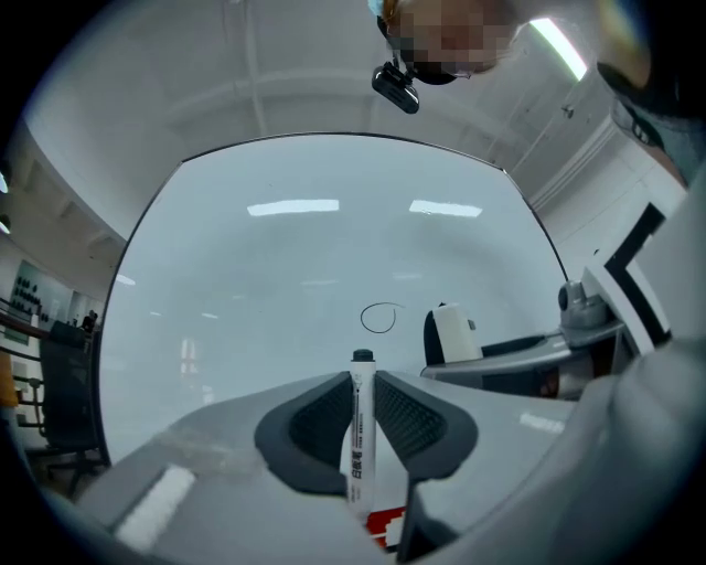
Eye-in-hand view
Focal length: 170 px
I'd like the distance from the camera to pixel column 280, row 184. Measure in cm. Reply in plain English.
The camera is separated from pixel column 280, row 184 by 24.7 centimetres.
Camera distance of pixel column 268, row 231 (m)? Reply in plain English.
The estimated depth of pixel column 268, row 231 from the camera is 0.214 metres.
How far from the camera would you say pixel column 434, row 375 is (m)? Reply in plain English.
Relative to the camera, pixel column 434, row 375 sits at a depth of 0.092 metres.
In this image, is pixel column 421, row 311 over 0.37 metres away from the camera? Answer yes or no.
no
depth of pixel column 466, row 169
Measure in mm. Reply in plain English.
Pixel column 466, row 169 lies at roughly 339 millimetres from the camera.
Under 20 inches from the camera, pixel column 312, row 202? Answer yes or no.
yes
